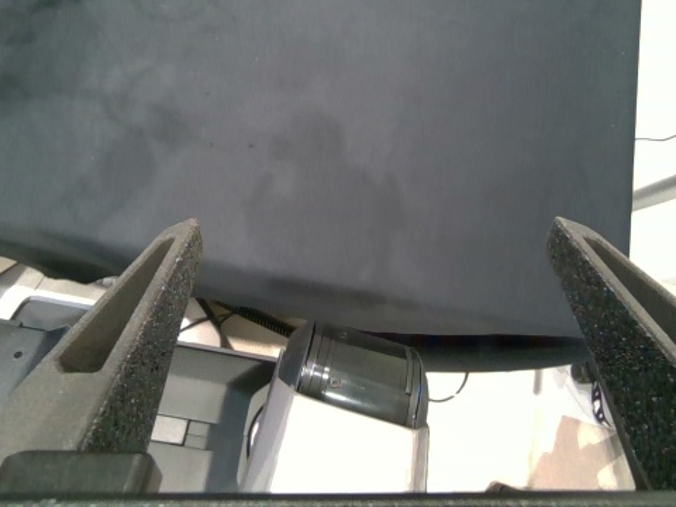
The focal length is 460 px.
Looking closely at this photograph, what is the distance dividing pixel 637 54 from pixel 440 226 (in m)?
0.289

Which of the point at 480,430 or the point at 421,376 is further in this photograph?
the point at 480,430

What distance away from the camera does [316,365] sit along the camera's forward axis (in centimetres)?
23.9

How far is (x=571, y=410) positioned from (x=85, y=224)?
125.7 cm

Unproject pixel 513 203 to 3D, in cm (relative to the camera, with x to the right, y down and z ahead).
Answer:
(16.0, -4.6, 41.9)

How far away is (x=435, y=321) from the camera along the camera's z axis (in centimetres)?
42.1

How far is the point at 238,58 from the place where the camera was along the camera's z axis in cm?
39.8

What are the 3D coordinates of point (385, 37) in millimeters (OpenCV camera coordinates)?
(44, -201, 425)

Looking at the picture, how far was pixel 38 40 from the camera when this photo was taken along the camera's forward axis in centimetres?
37.2

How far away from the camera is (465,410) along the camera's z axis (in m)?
1.158

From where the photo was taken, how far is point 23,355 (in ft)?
1.221

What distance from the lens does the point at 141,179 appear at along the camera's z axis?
36.7 centimetres

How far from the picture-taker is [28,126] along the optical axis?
359 millimetres

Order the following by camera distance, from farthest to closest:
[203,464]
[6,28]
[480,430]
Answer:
[480,430] → [6,28] → [203,464]

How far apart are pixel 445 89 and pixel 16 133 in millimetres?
367

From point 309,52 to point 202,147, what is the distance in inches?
5.12

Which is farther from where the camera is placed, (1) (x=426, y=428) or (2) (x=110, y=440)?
(1) (x=426, y=428)

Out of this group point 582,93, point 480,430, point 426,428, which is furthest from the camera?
point 480,430

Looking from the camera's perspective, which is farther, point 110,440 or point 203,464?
point 203,464

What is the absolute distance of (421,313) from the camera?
406 mm

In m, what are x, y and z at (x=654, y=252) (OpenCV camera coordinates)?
(0.644, -0.001, 0.932)

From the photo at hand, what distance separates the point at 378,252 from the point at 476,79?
0.196 m

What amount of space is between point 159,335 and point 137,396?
0.59 inches
